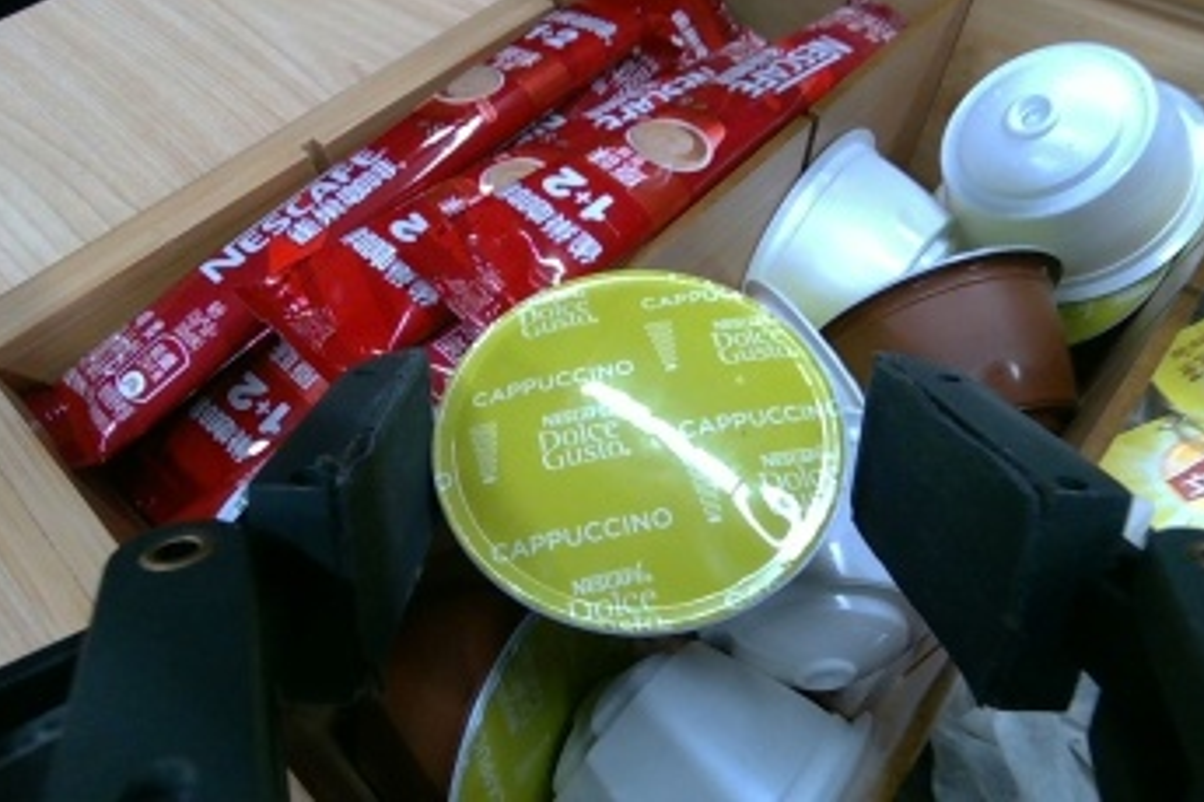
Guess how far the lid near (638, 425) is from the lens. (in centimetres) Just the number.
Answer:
8.4
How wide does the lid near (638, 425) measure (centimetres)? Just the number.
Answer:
4.5
